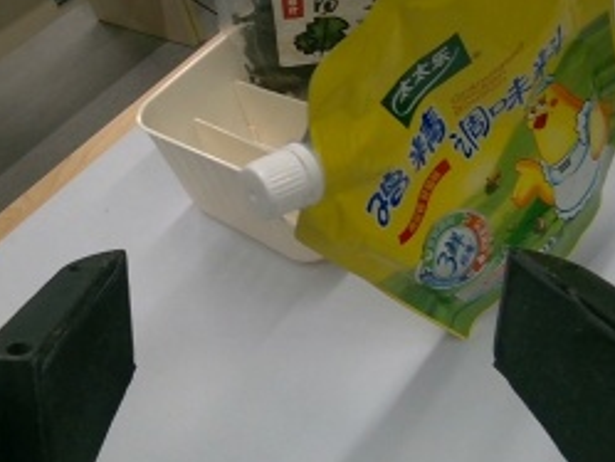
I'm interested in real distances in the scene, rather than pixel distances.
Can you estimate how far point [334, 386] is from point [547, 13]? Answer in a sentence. It comes to 20.6 cm.
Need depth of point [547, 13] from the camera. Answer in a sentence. It's about 21.6 cm away.
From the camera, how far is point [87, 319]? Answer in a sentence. That's 7.3 cm.
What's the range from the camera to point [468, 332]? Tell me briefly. Estimated at 30.4 cm.
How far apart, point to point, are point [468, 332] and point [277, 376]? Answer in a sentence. They're about 11.0 cm apart.
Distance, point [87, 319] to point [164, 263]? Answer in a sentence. The distance is about 32.0 cm.
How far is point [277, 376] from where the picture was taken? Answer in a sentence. It's about 31.2 cm away.
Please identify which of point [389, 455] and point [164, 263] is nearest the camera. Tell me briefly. Point [389, 455].
